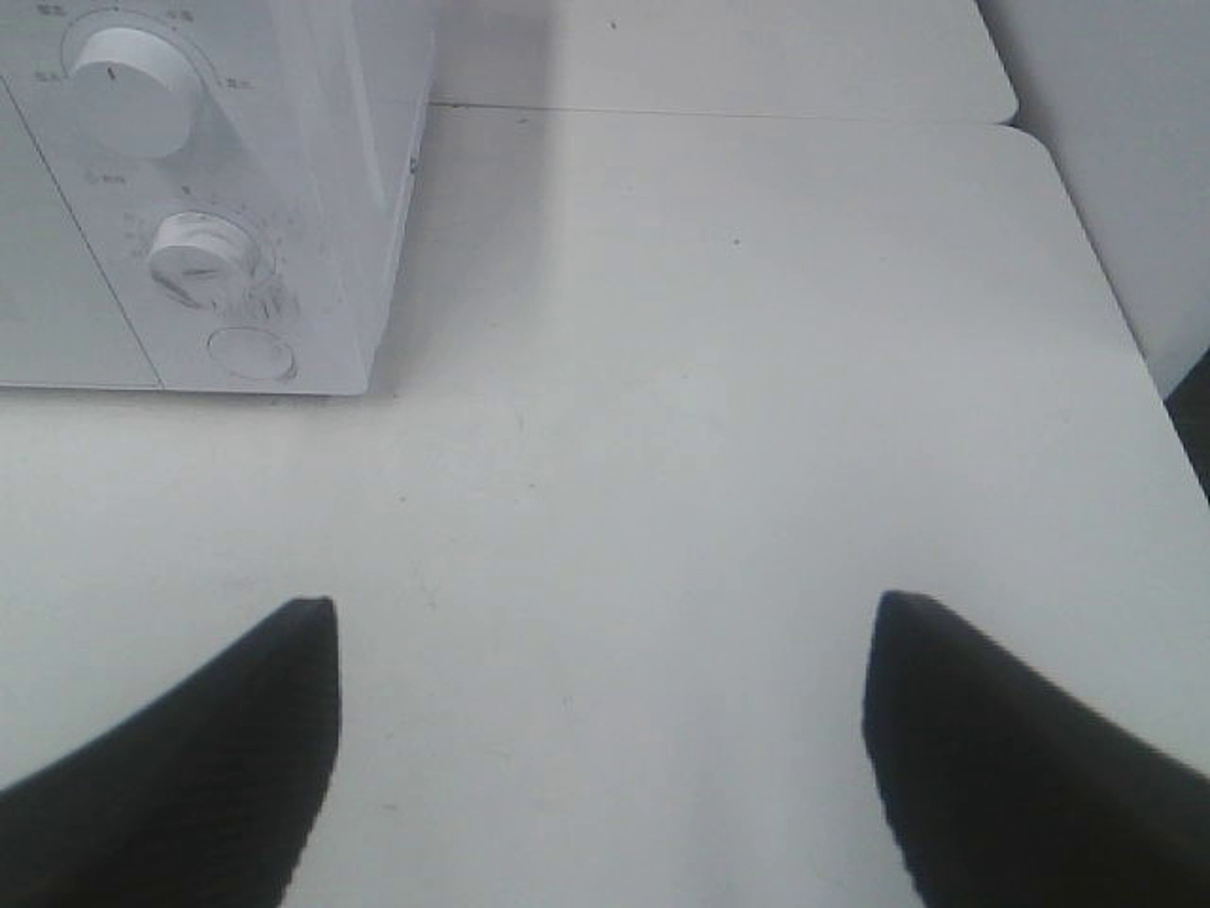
The breadth of the round white button at (254, 354) is about 36 mm.
The distance from the camera to the white dial at (203, 260) comes out to 346 mm.
Comparing the round white button at (254, 354) and the larger white power knob at (137, 89), the more distant object is the round white button.
